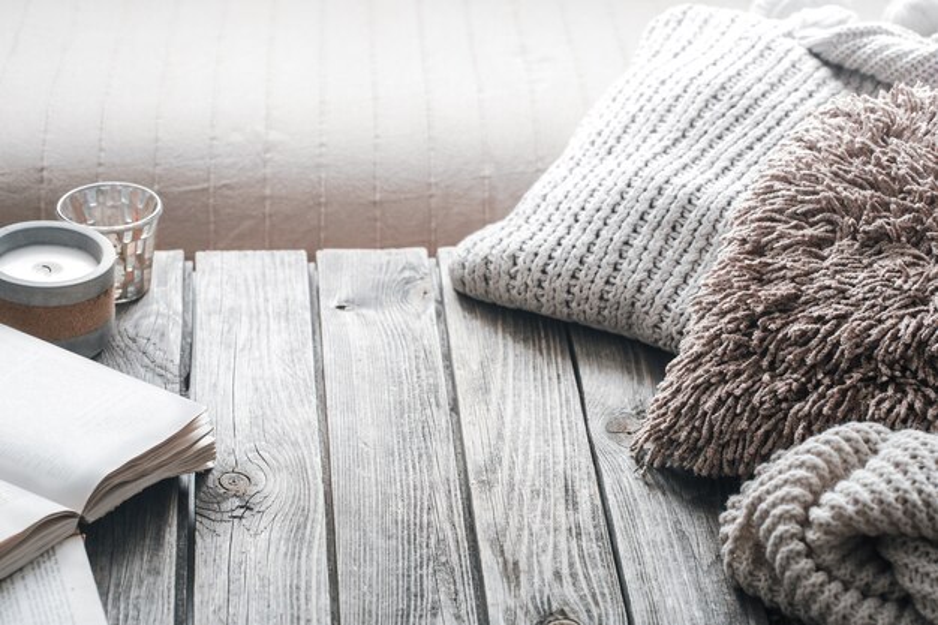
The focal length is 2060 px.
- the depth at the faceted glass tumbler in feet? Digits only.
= 5
